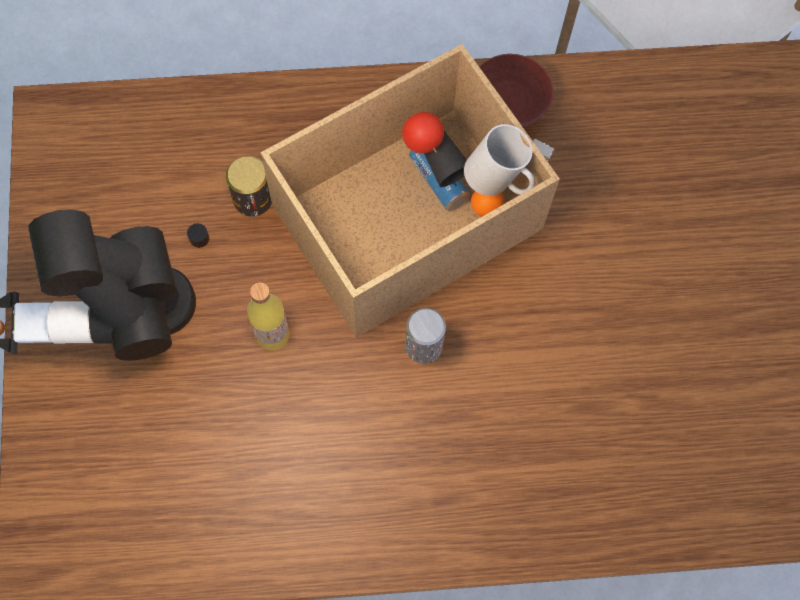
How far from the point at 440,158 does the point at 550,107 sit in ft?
0.98

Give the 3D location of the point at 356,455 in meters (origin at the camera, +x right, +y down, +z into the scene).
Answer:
(-0.075, 0.267, 2.010)

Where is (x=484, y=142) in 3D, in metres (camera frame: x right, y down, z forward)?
(0.140, -0.262, 1.943)

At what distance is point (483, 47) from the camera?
3.32 meters

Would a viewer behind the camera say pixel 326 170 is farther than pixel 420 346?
Yes

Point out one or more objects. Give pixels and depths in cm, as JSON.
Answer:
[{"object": "cup", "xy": [446, 162], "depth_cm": 205.7}, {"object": "bottle", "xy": [267, 318], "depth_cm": 192.1}]

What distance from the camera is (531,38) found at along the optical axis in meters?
3.33

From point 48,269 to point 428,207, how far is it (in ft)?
2.38

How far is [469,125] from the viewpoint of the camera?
86.00 inches

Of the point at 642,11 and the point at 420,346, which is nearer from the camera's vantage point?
the point at 420,346

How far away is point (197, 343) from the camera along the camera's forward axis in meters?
2.07

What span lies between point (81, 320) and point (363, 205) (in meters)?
0.56

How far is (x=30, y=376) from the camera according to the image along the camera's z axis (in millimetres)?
2047

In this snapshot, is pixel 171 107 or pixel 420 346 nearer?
pixel 420 346

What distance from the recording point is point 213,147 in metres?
2.19

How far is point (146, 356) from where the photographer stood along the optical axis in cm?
195.0

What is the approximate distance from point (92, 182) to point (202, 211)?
0.703ft

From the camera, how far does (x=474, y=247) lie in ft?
6.59
